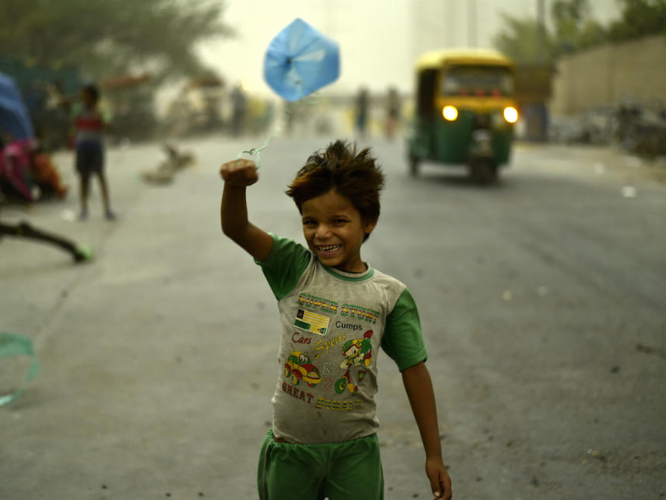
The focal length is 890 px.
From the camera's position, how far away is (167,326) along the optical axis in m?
6.42

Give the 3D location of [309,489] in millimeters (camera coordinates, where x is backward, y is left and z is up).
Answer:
(-2406, 63, -649)

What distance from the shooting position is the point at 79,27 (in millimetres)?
36387

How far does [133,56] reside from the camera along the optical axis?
43.3 meters

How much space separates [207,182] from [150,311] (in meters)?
9.93

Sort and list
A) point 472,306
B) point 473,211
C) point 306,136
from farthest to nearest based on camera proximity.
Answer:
point 306,136 → point 473,211 → point 472,306

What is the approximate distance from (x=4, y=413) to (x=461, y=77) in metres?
13.1

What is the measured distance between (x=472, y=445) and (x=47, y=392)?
238cm

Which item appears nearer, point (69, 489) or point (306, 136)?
point (69, 489)

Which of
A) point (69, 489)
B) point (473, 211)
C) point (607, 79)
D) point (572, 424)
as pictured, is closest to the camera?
point (69, 489)

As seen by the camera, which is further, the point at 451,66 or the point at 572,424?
the point at 451,66

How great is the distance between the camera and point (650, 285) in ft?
24.7

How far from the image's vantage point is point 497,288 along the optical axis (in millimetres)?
7598

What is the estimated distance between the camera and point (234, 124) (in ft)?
112

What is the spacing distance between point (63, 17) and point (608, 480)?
34918mm

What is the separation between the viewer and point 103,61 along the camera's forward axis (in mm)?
42787

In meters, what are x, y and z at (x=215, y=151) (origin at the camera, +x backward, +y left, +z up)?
(-25.71, 3.41, 2.85)

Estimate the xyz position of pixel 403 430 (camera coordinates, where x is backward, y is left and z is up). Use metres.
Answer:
(-4.30, -0.34, -0.87)

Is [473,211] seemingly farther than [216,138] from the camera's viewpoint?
No

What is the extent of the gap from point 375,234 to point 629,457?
6.71 m

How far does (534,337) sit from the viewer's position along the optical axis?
604cm

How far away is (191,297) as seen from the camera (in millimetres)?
7401

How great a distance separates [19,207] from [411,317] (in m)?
12.0
